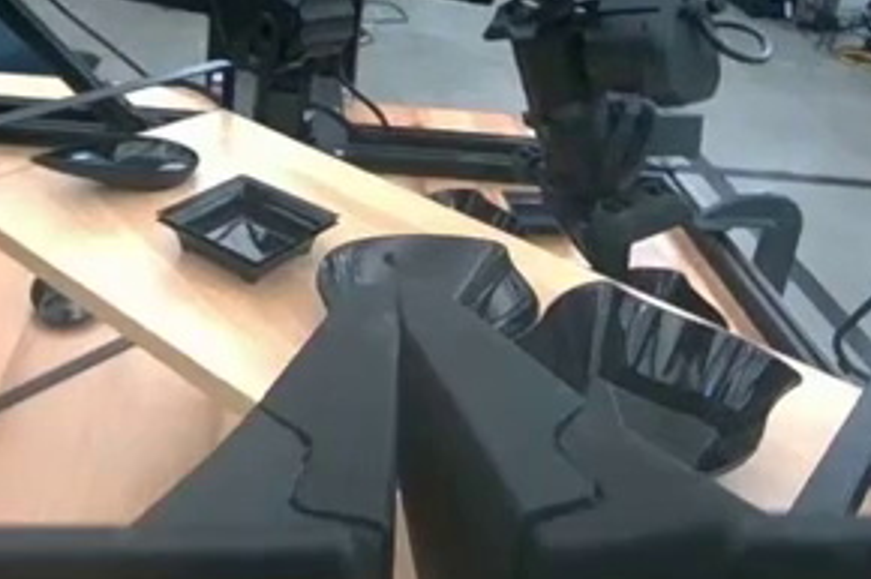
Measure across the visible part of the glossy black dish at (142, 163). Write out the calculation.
Real size ≈ 8.5 cm
Opposite edges: (37, 163), (196, 163)
Apparent size = 196 − 37 = 159 px
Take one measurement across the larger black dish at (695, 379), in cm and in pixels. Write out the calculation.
Real size ≈ 8.7 cm
Opposite edges: (551, 306), (761, 428)
Apparent size = √((761 − 551)² + (428 − 306)²) = 243 px
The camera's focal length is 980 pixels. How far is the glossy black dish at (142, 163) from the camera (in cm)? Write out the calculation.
Distance from the camera = focal length × real size / apparent size = 980 × 8.5 / 159 = 52.4 cm
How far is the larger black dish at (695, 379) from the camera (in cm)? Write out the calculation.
Distance from the camera = focal length × real size / apparent size = 980 × 8.7 / 243 = 35.1 cm
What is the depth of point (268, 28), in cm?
86.5
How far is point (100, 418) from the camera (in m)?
0.565
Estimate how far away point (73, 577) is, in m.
0.035
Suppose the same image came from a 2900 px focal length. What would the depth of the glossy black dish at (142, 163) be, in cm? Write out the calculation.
Distance from the camera = focal length × real size / apparent size = 2900 × 8.5 / 159 = 155.0 cm
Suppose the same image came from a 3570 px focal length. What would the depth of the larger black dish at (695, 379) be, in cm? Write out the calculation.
Distance from the camera = focal length × real size / apparent size = 3570 × 8.7 / 243 = 127.8 cm
